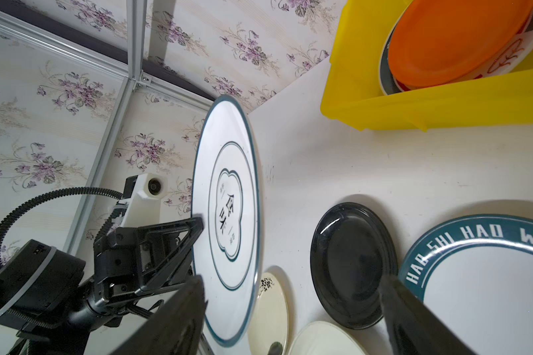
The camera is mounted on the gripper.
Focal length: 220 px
Query: Which side of centre would the orange plate at pixel (463, 17) appear on in a copy of this photo wrongly mirrored left-to-right once, right or left?
Result: left
Query: Compared with the left side of the image, does the right side show more or less of the orange plate at pixel (463, 17)?
Result: more
